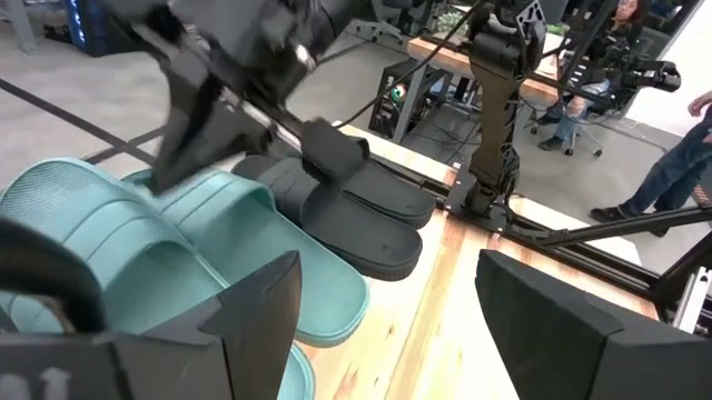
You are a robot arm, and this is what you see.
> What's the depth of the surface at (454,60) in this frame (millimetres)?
1834 millimetres.
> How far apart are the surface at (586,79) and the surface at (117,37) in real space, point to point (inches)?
128.7 inches.
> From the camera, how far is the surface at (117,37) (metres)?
2.769 metres.
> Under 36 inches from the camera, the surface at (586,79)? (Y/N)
N.
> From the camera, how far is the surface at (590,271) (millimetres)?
700 millimetres.
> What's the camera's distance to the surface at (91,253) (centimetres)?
22.7 centimetres.
